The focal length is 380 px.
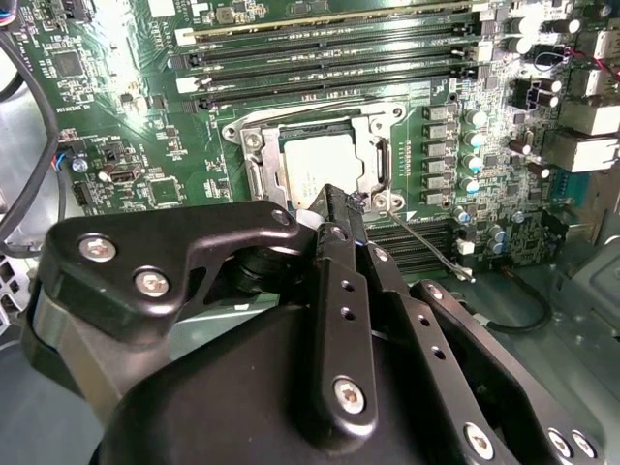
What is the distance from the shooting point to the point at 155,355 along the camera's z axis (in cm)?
7.0

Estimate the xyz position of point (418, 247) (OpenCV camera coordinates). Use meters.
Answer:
(0.073, 0.011, 0.255)

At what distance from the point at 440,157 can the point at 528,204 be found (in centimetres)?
7.4

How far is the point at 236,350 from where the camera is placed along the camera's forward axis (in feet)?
0.24

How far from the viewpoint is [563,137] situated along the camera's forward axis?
212 millimetres

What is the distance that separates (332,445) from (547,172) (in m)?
0.23

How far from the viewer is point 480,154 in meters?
0.23

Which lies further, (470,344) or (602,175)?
(602,175)

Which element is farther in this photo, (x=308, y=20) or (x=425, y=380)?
(x=308, y=20)

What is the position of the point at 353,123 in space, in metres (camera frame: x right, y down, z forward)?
(0.024, -0.058, 0.209)

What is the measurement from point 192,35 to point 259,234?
113mm

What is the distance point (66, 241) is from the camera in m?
0.07

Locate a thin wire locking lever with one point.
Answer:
(426, 243)

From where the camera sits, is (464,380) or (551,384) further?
(551,384)

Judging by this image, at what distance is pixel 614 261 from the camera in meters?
0.20

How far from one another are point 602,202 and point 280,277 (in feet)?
0.70

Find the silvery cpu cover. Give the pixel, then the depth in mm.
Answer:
[375,160], 220 mm

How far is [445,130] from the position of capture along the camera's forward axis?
21.6 centimetres

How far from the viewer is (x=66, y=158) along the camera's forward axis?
0.696 ft
